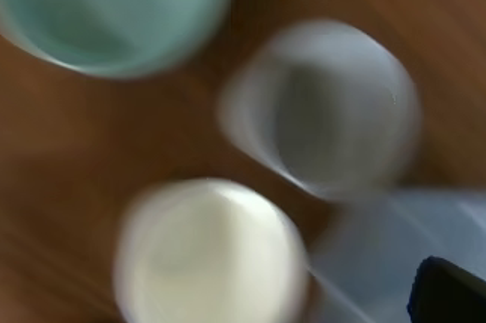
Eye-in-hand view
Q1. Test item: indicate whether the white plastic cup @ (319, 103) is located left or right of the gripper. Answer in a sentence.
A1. The white plastic cup @ (319, 103) is positioned to the gripper's right.

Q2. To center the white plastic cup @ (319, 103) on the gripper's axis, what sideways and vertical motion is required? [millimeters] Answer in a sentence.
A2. In gripper coordinates, pointing the fingers straight at the white plastic cup @ (319, 103) calls for a shift of 85 mm to the right and 58 mm down.

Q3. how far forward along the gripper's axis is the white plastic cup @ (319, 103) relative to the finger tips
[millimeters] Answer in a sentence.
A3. To be level with the white plastic cup @ (319, 103), the gripper must still advance 210 mm.

